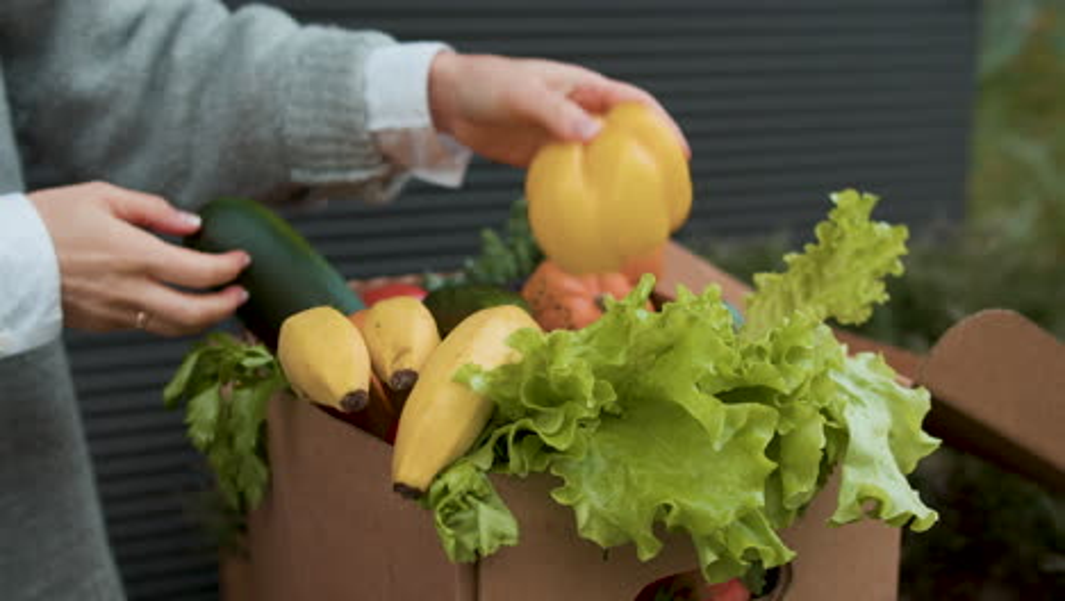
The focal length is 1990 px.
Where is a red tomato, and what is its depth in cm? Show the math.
Location: (390, 292)
Opposite edges: (362, 294), (424, 290)
Size in the image = √((424 - 362)² + (294 - 290)²) = 62 px
Actual size ≈ 4.2 cm
Depth = focal length × actual size / size in the image = 1990 × 4.2 / 62 = 134.8 cm
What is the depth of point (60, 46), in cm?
129.8
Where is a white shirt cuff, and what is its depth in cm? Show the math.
Location: (410, 114)
Opposite edges: (383, 46), (442, 185)
Size in the image = √((442 - 383)² + (185 - 46)²) = 151 px
Actual size ≈ 9.8 cm
Depth = focal length × actual size / size in the image = 1990 × 9.8 / 151 = 129.2 cm
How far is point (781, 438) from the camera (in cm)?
103.0
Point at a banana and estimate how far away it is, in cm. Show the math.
Location: (451, 401)
Opposite edges: (399, 492), (504, 306)
Size in the image = √((504 - 399)² + (492 - 306)²) = 214 px
Actual size ≈ 10.9 cm
Depth = focal length × actual size / size in the image = 1990 × 10.9 / 214 = 101.4 cm
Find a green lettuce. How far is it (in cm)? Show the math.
Location: (706, 415)
Opposite edges: (428, 497), (884, 365)
Size in the image = √((884 - 428)² + (497 - 365)²) = 475 px
Actual size ≈ 24.2 cm
Depth = focal length × actual size / size in the image = 1990 × 24.2 / 475 = 101.4 cm
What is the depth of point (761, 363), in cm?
101.8
